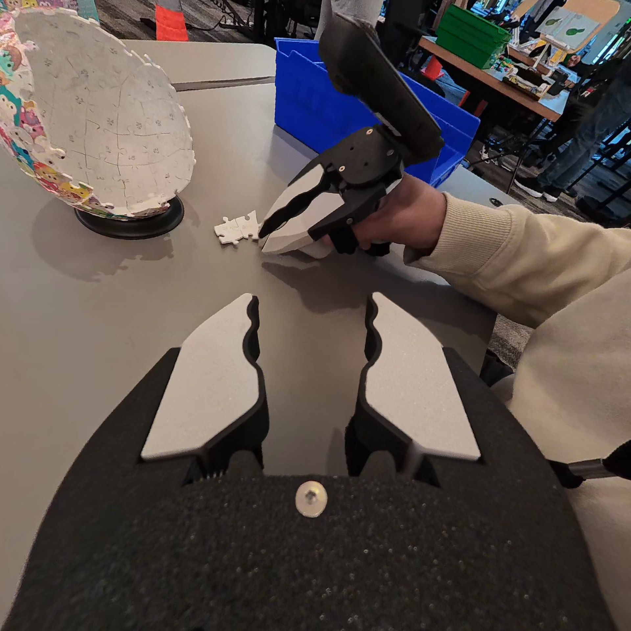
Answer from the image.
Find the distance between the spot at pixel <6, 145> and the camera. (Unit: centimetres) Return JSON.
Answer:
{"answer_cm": 16.9}
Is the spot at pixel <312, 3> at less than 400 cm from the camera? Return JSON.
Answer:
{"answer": true}
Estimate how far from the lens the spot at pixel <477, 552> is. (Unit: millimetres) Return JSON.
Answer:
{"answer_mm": 43}
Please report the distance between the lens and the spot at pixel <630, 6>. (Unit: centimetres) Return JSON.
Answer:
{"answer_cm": 332.6}
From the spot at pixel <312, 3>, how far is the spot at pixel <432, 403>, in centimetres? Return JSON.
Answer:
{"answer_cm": 322.4}
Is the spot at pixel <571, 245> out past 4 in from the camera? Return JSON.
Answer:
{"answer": true}
